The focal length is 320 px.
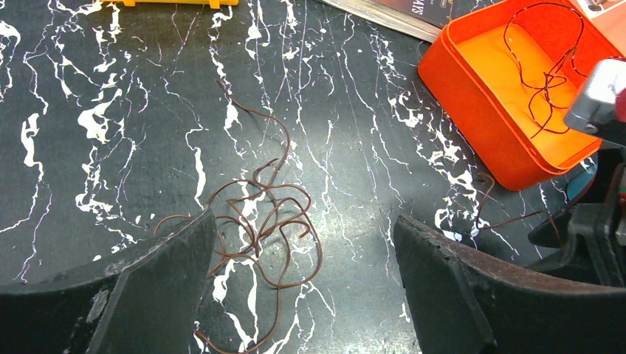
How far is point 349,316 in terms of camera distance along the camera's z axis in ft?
0.887

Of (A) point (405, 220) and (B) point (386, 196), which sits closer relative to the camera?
(A) point (405, 220)

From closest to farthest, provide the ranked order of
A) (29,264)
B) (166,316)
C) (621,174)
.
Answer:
(166,316)
(621,174)
(29,264)

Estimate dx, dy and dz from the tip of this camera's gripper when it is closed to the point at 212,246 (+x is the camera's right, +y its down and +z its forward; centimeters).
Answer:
(-4.1, 1.3, -0.2)

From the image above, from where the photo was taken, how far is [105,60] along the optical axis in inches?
12.51

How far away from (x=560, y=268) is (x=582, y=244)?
0.034 m

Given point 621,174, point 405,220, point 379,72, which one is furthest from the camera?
point 379,72

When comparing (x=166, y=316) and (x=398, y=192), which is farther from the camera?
(x=398, y=192)

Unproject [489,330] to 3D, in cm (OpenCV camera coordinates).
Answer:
(4.1, 3.4, 7.1)

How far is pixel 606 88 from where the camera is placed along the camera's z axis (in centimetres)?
15.8

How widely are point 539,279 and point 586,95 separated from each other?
14.0cm

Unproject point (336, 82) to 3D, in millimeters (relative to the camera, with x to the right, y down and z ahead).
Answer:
(32, -106, 349)

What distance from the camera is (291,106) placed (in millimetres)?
331

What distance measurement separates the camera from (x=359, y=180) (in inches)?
12.35

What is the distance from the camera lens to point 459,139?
347 millimetres

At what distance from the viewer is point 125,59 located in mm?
321

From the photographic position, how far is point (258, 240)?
0.281 m

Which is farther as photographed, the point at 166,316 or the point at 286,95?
the point at 286,95

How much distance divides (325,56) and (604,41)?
12.22 inches

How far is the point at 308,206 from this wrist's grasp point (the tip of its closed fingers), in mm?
148

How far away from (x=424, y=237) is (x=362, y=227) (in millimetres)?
189

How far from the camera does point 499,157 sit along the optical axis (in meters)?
0.319

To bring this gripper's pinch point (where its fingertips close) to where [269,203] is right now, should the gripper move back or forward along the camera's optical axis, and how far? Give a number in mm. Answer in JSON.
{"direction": "forward", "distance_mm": 144}

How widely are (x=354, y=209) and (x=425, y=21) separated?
24.2 cm

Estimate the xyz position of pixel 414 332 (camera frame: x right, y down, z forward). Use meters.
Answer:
(0.093, 0.132, 0.274)

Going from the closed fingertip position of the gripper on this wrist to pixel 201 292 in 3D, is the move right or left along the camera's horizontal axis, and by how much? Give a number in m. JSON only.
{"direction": "left", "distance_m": 0.042}

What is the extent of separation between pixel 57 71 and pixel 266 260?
0.274 meters
